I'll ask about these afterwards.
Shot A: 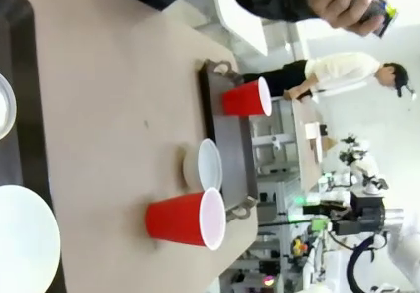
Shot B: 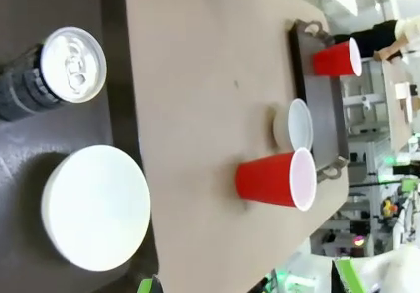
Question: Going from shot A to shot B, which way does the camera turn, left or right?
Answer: left

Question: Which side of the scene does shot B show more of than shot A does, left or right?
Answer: left

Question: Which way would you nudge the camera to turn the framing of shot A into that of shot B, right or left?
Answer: left

